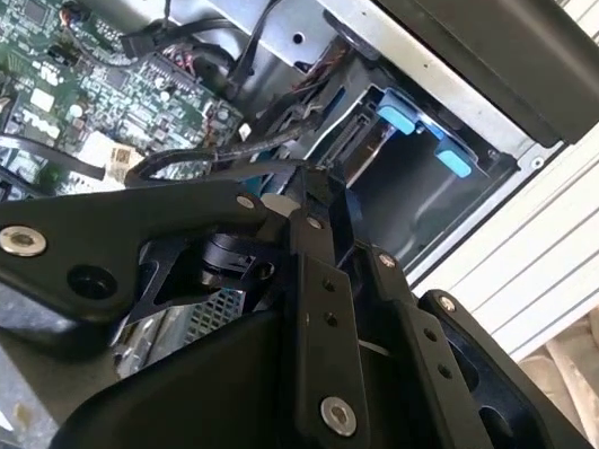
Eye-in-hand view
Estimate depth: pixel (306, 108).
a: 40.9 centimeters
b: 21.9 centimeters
b
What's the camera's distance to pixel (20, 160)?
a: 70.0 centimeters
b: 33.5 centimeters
b
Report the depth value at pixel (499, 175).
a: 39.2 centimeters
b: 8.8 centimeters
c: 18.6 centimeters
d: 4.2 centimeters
c
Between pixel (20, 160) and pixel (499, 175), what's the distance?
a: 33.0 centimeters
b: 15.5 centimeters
a
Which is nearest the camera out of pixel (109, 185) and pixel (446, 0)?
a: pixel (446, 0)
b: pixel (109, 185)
a
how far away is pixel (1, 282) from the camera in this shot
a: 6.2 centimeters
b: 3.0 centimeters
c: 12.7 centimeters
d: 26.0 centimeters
a
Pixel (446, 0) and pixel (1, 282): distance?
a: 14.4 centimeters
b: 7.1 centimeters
a
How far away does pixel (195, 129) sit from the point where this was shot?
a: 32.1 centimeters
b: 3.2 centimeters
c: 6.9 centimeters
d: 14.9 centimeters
a
